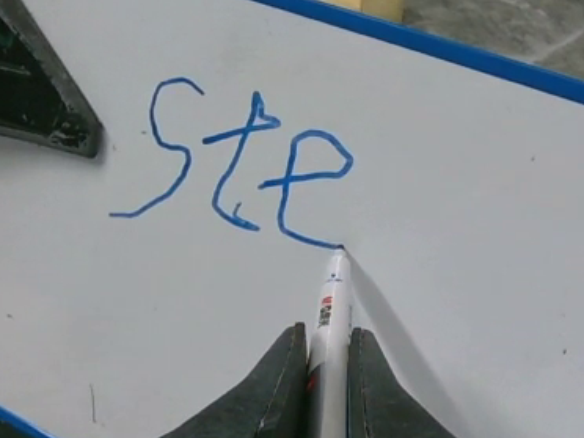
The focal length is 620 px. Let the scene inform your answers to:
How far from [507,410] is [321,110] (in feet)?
0.375

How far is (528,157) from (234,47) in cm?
10.3

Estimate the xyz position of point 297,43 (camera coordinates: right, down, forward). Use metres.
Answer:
(0.002, -0.056, 0.203)

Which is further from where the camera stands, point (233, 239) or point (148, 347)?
point (148, 347)

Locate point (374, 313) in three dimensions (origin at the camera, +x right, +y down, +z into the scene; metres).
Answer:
(0.028, 0.032, 0.204)

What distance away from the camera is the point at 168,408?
0.822ft

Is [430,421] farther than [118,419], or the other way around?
[118,419]

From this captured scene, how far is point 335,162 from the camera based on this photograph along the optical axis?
20.4 centimetres

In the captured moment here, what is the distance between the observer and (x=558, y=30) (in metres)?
0.496

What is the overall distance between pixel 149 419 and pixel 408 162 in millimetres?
152

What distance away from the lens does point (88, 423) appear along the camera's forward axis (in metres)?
0.270

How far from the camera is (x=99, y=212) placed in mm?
248

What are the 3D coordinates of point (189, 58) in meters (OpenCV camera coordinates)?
(-0.035, -0.055, 0.221)

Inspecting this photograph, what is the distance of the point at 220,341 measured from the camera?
23.5cm

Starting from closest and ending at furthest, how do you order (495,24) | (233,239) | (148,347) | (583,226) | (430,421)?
(430,421) → (583,226) → (233,239) → (148,347) → (495,24)

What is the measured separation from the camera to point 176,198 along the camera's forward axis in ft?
0.763

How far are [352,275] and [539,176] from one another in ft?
0.222

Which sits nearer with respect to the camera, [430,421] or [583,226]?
[430,421]

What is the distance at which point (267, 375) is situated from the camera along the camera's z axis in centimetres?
11.0

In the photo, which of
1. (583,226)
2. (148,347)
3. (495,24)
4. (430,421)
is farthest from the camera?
(495,24)

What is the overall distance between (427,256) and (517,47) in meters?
0.365

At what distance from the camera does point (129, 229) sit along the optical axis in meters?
0.244

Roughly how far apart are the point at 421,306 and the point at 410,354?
0.017 m
